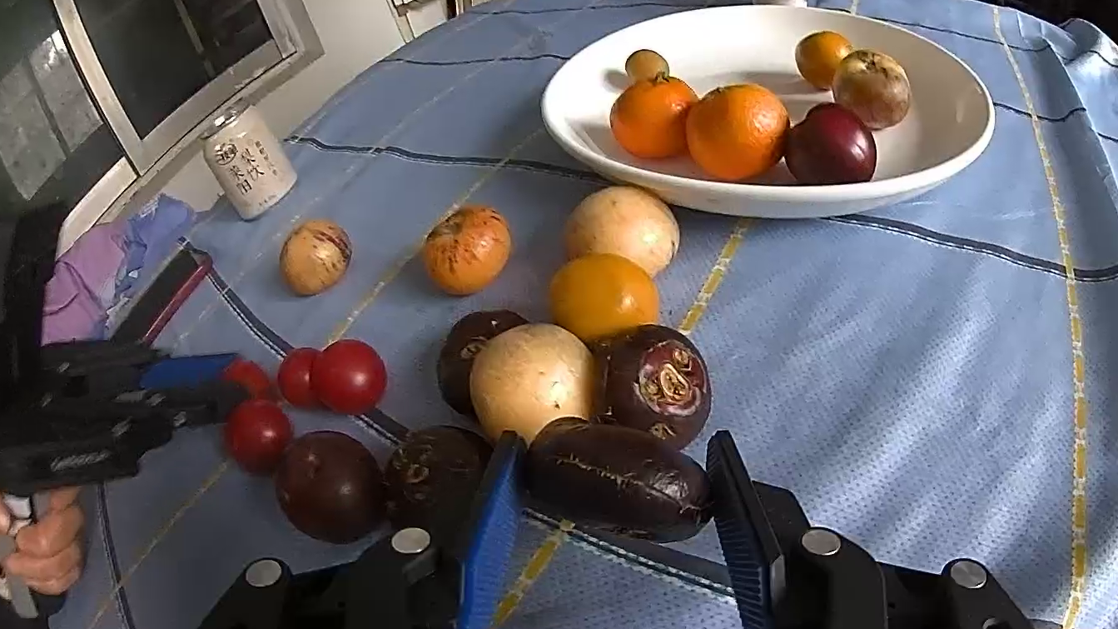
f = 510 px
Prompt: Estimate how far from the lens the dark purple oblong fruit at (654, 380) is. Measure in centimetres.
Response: 15 cm

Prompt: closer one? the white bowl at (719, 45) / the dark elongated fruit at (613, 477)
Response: the dark elongated fruit

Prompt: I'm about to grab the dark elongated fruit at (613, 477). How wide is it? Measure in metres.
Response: 0.02 m

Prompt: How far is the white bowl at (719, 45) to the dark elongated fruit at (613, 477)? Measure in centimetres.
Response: 34 cm

